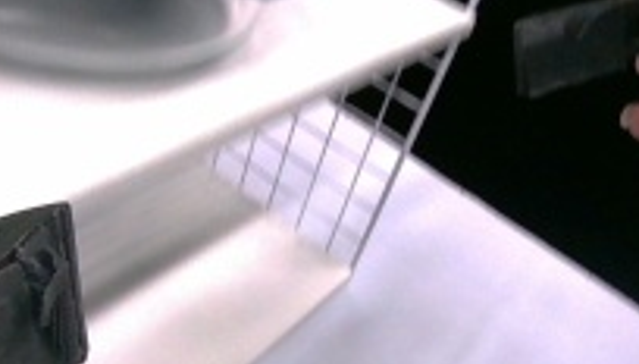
**Question:** In three-dimensional space, how far apart are pixel x=599, y=258 and pixel x=552, y=45? A rough figure will do. Answer in a sentence.
**Answer:** The 3D distance between pixel x=599, y=258 and pixel x=552, y=45 comes to 92 centimetres.

**Question:** Is distance camera to pixel x=173, y=95 smaller than 30 centimetres? (Y/N)
**Answer:** Y

**Question:** Less than 10 centimetres from the camera: is that where pixel x=73, y=293 is? (Y/N)
**Answer:** Y

**Question:** Using depth, how far is pixel x=173, y=95 from pixel x=421, y=346? A rough figure will do. Answer in a sentence.
**Answer:** Pixel x=173, y=95 and pixel x=421, y=346 are 28 centimetres apart.

**Question:** Tell me: pixel x=552, y=45 or pixel x=239, y=199, which is nearer the camera? Answer in a sentence.
**Answer:** Of pixel x=239, y=199 and pixel x=552, y=45, the one nearer the lens is pixel x=552, y=45.

**Question:** For this image, is the camera closer to pixel x=599, y=258 or not, when compared with pixel x=346, y=243? (Y/N)
**Answer:** N

